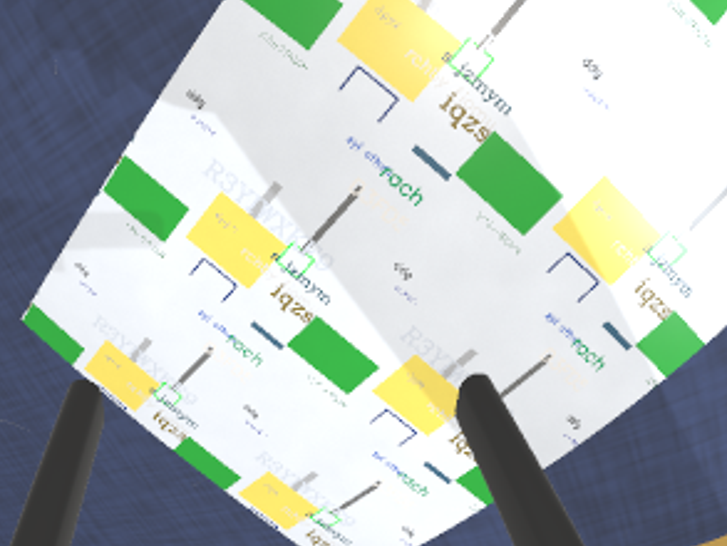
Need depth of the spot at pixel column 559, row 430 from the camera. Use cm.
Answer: Approx. 25.0 cm.
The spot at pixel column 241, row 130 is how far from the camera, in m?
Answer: Approx. 0.217 m.
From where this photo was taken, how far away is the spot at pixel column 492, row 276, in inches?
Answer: Approx. 8.9 in.
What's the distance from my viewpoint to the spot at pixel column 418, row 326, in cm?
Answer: Approx. 23.9 cm.
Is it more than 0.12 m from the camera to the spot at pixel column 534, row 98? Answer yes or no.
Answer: Yes.
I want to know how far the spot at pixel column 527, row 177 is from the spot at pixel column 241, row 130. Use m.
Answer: Approx. 0.097 m.
